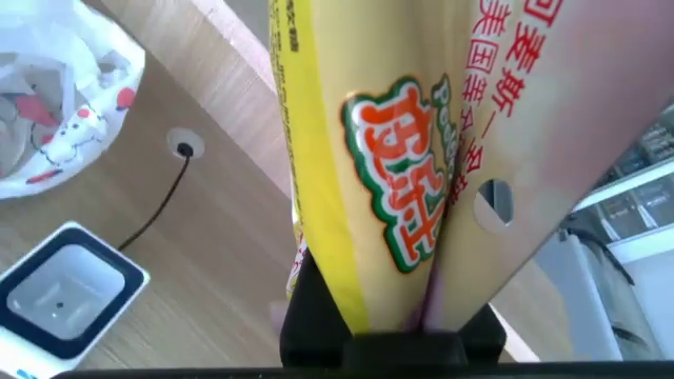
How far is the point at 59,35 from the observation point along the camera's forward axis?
0.361 meters

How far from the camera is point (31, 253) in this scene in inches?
12.27

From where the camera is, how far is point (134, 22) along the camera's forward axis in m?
0.473

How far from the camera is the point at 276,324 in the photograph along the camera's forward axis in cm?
46.6

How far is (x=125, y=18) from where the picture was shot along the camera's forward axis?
474mm

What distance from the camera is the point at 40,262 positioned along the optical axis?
31.3 cm

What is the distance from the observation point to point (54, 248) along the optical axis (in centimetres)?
32.6
